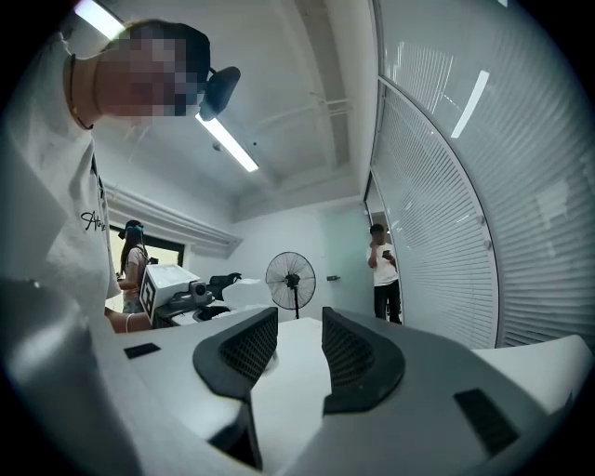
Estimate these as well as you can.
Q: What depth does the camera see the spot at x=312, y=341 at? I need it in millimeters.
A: 538 mm.
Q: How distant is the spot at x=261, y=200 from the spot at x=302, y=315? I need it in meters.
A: 2.682 m.
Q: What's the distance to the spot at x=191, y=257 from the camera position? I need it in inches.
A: 92.1 in.
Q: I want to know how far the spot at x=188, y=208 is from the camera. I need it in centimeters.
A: 227.6 cm.
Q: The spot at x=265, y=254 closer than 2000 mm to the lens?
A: Nope.
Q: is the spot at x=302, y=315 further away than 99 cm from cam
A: Yep.
